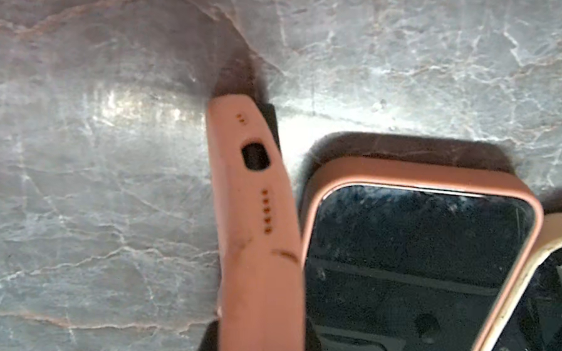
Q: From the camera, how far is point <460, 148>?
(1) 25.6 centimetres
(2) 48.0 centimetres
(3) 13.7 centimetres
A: 3
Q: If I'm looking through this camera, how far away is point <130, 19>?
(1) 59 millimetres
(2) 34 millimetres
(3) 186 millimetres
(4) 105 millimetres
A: 4
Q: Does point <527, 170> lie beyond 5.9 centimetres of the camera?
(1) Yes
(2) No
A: 1
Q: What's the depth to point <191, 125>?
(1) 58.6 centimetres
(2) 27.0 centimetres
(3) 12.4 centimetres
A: 3
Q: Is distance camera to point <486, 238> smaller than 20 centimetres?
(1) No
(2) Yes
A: 2
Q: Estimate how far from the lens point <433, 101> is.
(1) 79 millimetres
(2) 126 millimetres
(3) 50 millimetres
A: 2
